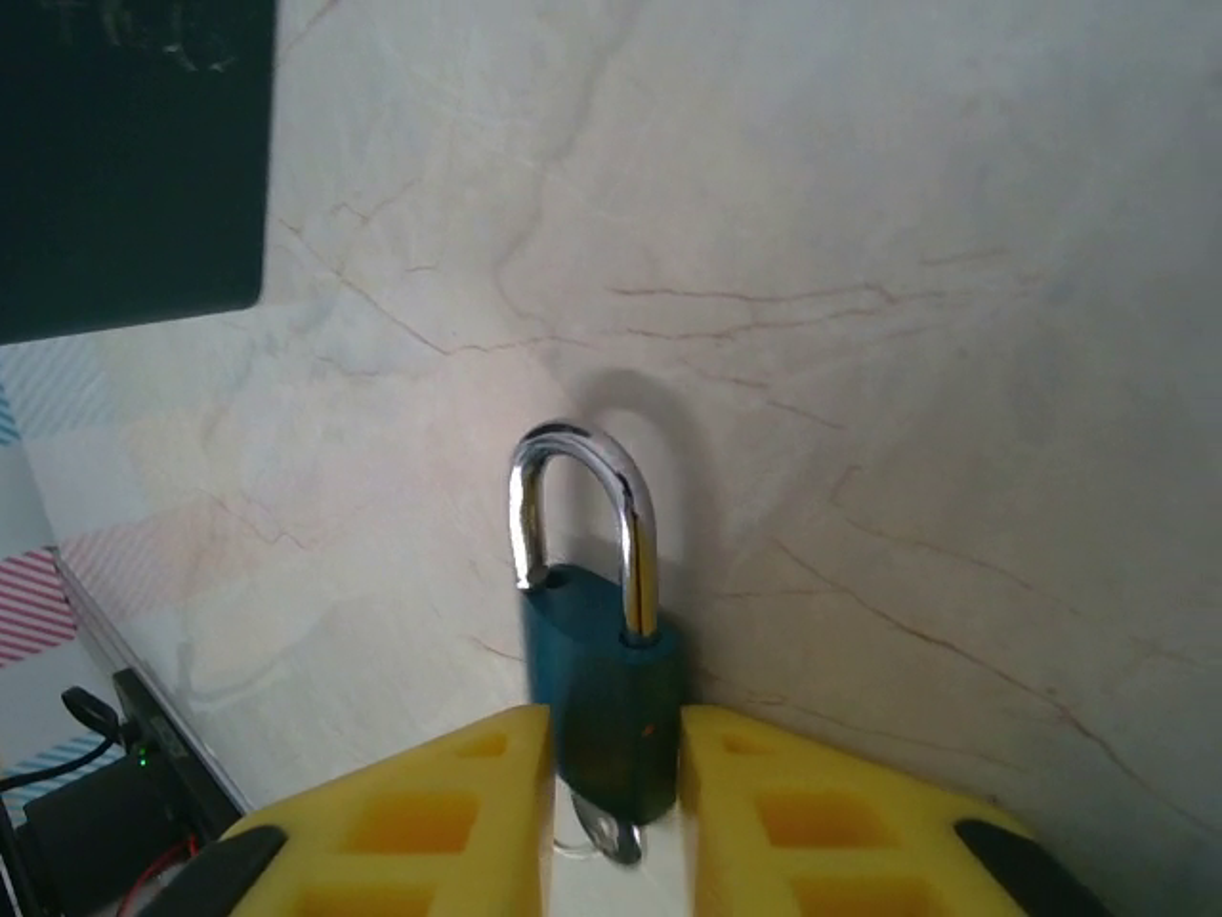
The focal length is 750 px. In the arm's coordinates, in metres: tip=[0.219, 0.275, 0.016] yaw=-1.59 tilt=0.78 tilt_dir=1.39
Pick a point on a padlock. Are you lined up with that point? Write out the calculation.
Padlock: at (596, 669)
Spot straight below the gripper: (614, 744)
Offset right in the image ≈ 0.002 m
Offset up in the image ≈ 0.013 m
Image right, in the arm's axes = (cos(yaw), sin(yaw)) = (cos(-1.59), sin(-1.59)) = (-0.019, -1.000)
Image up, in the arm's axes = (-sin(yaw), cos(yaw)) = (1.000, -0.019)
Move = offset right · image right + offset up · image up = 0.002 · (-0.019, -1.000) + 0.013 · (1.000, -0.019) = (0.013, -0.002) m
Target = tip + move = (0.219, 0.275) + (0.013, -0.002) = (0.232, 0.273) m
Length of the move = √(0.013² + (-0.002)²) = 0.013 m
Lined up (within 0.02 m)? 0.013 < 0.02, so yes
